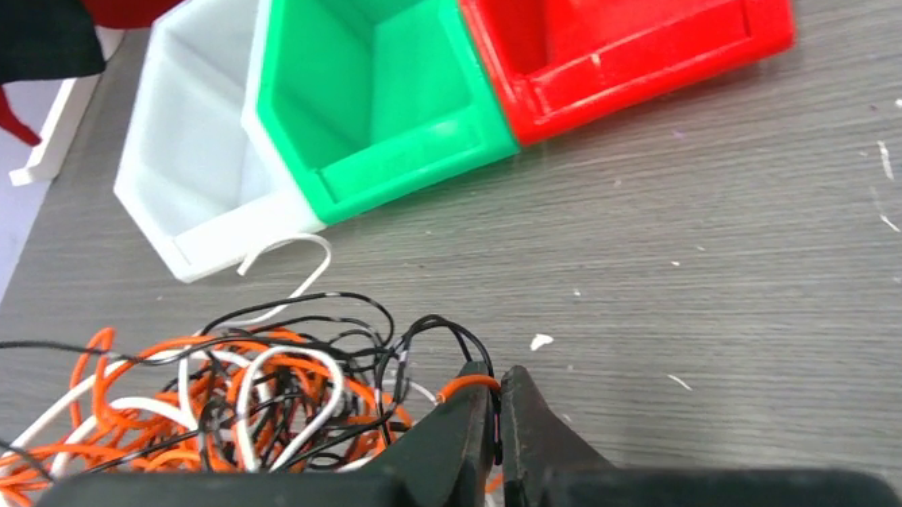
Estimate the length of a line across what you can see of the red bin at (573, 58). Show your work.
Physical size ≈ 11.1 cm
Opposite edges: (484, 60), (754, 60)
Size in the image = 754 − 484 = 270 px
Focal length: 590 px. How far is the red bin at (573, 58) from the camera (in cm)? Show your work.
Depth = focal length × physical size ÷ size in the image = 590 × 11.1 ÷ 270 = 24.3 cm
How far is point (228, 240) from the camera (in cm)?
34.3
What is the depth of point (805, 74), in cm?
24.4
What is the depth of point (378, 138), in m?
0.361
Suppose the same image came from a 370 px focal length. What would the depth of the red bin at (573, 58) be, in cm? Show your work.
Depth = focal length × physical size ÷ size in the image = 370 × 11.1 ÷ 270 = 15.2 cm
